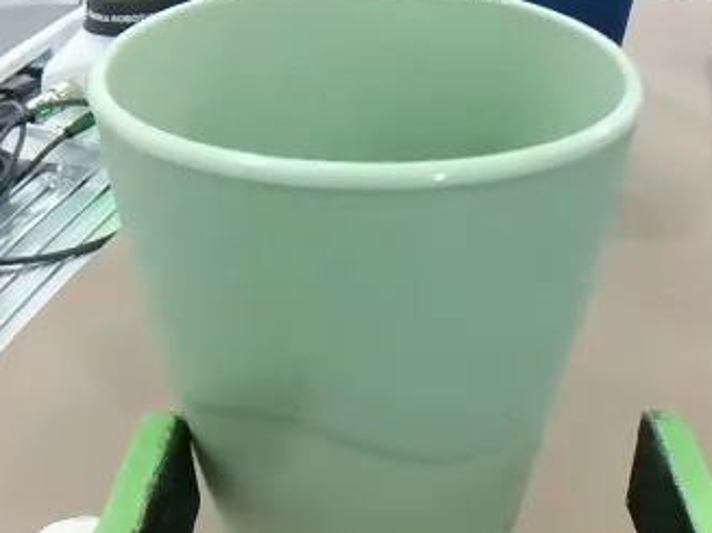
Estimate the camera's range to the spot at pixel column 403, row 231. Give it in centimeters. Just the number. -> 8.5
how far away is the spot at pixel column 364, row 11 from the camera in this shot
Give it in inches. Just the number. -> 5.4
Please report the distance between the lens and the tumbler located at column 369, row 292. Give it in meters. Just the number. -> 0.090
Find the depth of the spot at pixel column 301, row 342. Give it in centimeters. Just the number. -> 9.7
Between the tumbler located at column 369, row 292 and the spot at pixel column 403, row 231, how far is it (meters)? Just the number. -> 0.009
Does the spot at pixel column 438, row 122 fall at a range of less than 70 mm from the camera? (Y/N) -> N
